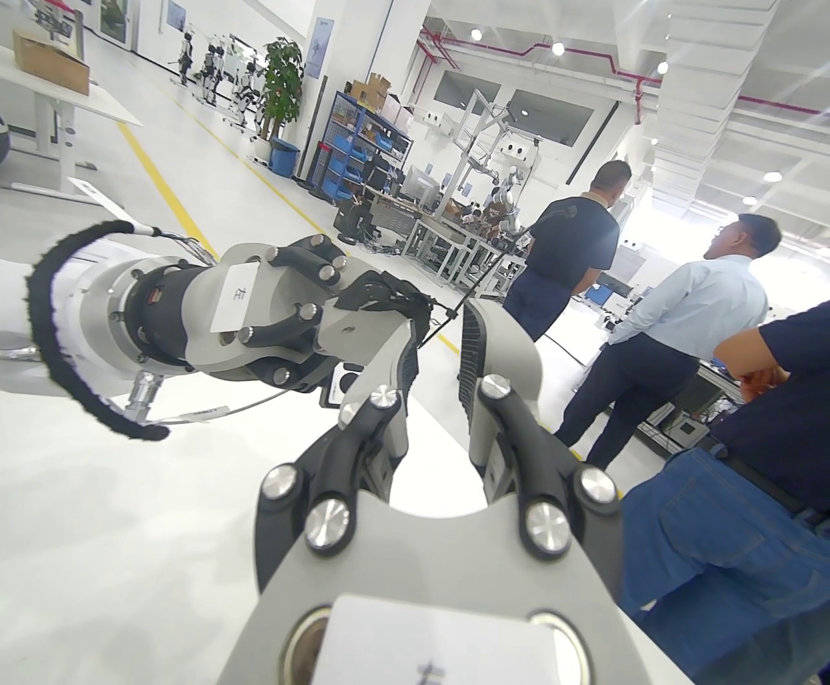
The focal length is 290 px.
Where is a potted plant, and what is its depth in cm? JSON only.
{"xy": [283, 72], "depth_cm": 422.8}
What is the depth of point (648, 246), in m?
5.575
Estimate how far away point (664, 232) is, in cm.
556.0
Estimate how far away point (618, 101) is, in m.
4.855
